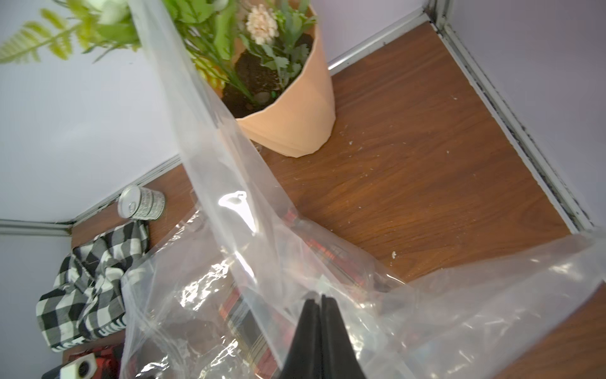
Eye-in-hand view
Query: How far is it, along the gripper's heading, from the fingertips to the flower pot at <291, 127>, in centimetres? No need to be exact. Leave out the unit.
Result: 28
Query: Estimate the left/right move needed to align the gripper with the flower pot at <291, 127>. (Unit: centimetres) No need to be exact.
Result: left 3
